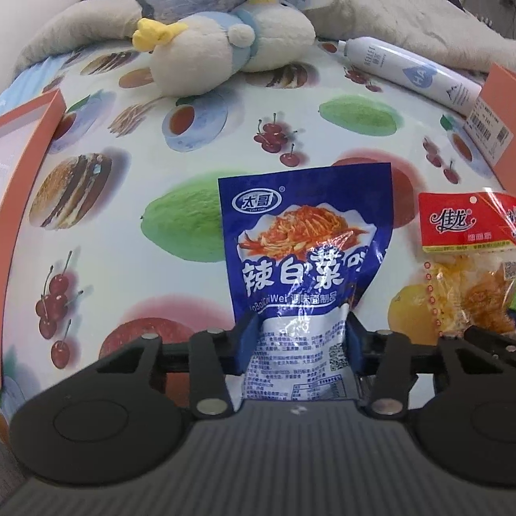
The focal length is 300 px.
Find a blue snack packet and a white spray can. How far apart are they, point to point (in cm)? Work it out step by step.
Blue snack packet: pixel (301, 246), depth ~ 17.1 cm
White spray can: pixel (412, 76), depth ~ 36.6 cm
Difference across the image ~ 30.6 cm
Depth difference = 36.6 - 17.1 = 19.5 cm
Distance = sqrt(difference across the image**2 + depth difference**2) = sqrt(30.6**2 + 19.5**2) = 36.3 cm
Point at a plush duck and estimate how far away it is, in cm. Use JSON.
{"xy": [222, 52], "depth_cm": 24.9}
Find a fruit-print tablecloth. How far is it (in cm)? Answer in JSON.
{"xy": [182, 119], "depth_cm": 27.9}
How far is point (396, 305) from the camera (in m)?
0.199
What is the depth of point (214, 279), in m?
0.189
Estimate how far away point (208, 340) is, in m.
0.094
